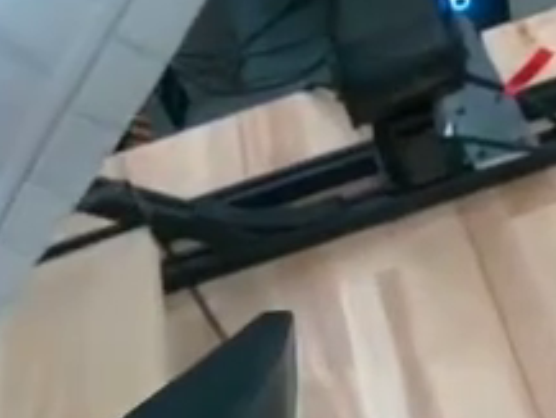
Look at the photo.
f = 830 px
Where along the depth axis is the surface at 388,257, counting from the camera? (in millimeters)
The surface at 388,257 lies at roughly 597 mm from the camera.
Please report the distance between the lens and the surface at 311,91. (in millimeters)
The surface at 311,91 sits 765 mm from the camera.
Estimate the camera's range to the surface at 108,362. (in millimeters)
From the viewpoint of this photo, the surface at 108,362 is 418 mm away.
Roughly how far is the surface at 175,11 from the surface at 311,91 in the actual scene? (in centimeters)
The distance separating the surface at 175,11 and the surface at 311,91 is roughly 55.6 cm.
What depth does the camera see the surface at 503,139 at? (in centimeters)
From the lens, the surface at 503,139 is about 59.6 cm away.
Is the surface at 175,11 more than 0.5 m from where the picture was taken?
Nope.
